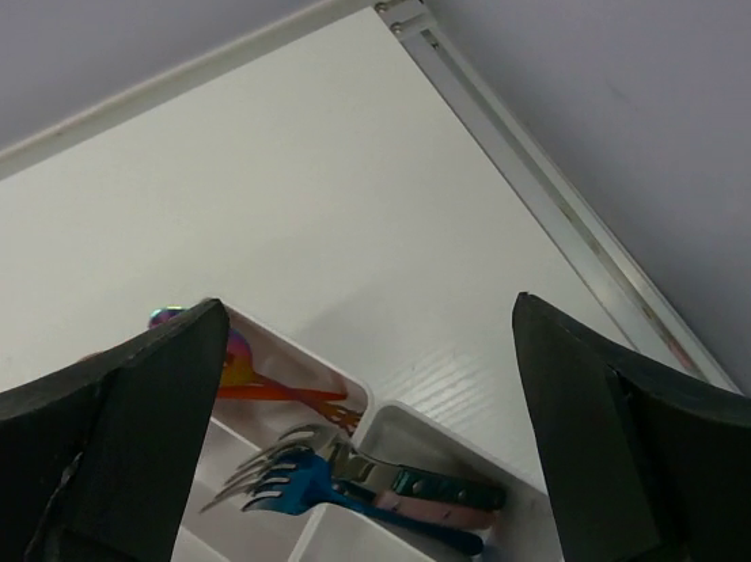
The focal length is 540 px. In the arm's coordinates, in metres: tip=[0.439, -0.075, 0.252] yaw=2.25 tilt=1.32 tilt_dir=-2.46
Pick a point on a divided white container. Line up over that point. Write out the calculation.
Divided white container: at (395, 433)
Going straight down, the gripper lands at: (396, 416)
Offset right in the image ≈ 0.004 m
Offset up in the image ≈ -0.022 m
Image right, in the arm's axes = (cos(yaw), sin(yaw)) = (cos(2.25), sin(2.25)) = (-0.628, 0.778)
Image up, in the arm's axes = (-sin(yaw), cos(yaw)) = (-0.778, -0.628)
Move = offset right × image right + offset up × image up = 0.004 × (-0.628, 0.778) + (-0.022) × (-0.778, -0.628) = (0.015, 0.017) m
Target = tip + move = (0.439, -0.075) + (0.015, 0.017) = (0.454, -0.058) m
Length of the move = √(0.015² + 0.017²) = 0.023 m
Lined up to begin with (within 0.02 m)? 0.023 ≥ 0.02, so no
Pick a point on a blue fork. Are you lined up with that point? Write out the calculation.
Blue fork: at (299, 483)
Going straight down, the gripper lands at: (396, 416)
Offset right in the image ≈ -0.032 m
Offset up in the image ≈ -0.042 m
Image right, in the arm's axes = (cos(yaw), sin(yaw)) = (cos(2.25), sin(2.25)) = (-0.628, 0.778)
Image up, in the arm's axes = (-sin(yaw), cos(yaw)) = (-0.778, -0.628)
Move = offset right × image right + offset up × image up = -0.032 × (-0.628, 0.778) + (-0.042) × (-0.778, -0.628) = (0.053, 0.001) m
Target = tip + move = (0.439, -0.075) + (0.053, 0.001) = (0.492, -0.074) m
Length of the move = √(0.053² + 0.001²) = 0.053 m
Lined up (within 0.02 m)? 0.053 ≥ 0.02, so no
